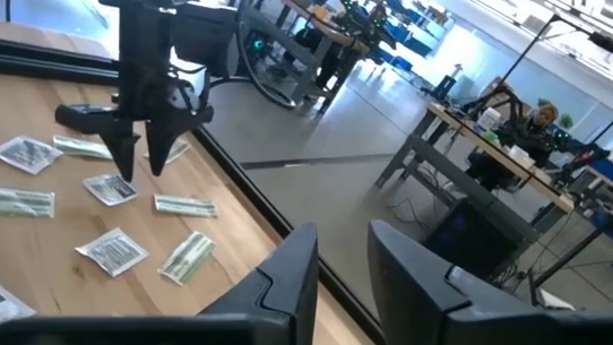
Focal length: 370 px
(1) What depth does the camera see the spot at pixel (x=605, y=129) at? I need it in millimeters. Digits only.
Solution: 3805
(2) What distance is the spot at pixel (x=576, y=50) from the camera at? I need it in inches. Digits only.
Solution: 150.6
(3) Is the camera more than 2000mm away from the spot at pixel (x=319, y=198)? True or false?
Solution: true
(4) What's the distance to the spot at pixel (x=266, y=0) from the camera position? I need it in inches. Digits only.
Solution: 149.0
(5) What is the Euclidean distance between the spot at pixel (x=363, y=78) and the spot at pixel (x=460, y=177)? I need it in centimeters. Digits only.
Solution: 240.7
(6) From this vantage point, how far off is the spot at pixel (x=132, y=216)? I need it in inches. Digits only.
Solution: 17.9
